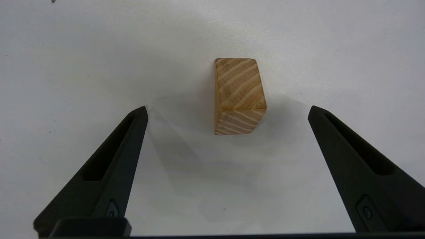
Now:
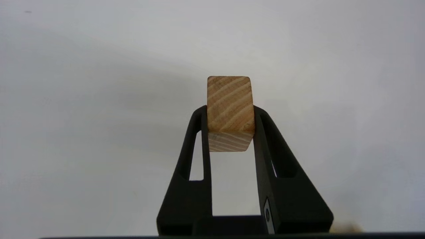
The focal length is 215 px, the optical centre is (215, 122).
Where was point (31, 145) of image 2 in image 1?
[23, 207]
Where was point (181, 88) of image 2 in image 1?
[265, 153]
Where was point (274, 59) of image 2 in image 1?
[399, 130]
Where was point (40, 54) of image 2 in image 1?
[60, 77]
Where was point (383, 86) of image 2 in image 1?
out of view
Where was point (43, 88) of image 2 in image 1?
[57, 130]
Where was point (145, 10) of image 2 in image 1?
[246, 34]
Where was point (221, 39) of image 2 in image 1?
[342, 94]
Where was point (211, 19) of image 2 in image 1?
[338, 63]
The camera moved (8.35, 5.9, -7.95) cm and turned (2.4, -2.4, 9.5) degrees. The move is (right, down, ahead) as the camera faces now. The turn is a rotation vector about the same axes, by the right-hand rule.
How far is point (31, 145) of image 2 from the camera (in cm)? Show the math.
In image 1: (23, 207)
Lens distortion: small
With the camera's turn undone = (23, 207) rotated by (-2.4, 2.4, -9.5) degrees = (52, 244)
Disparity in y = 244 - 145 = 99 px
Pixels from centre = 244 - 122 = 122 px
Depth = (focal length * move down - pixels from centre * move ahead) / disparity = (215 * 5.9 - 122 * (-7.95)) / 99 = (1268.5 - (-969.9)) / 99 = 2238.4 / 99 = 22.6 cm
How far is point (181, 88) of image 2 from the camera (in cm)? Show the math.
In image 1: (265, 153)
Lens distortion: small
With the camera's turn undone = (265, 153) rotated by (-2.4, 2.4, -9.5) degrees = (280, 153)
Disparity in x = 280 - 181 = 99 px
Pixels from centre = 280 - 215 = 65 px
Depth = (focal length * move right - pixels from centre * move ahead) / disparity = (215 * 8.35 - 65 * (-7.95)) / 99 = (1795.25 - (-516.75)) / 99 = 2312 / 99 = 23.4 cm
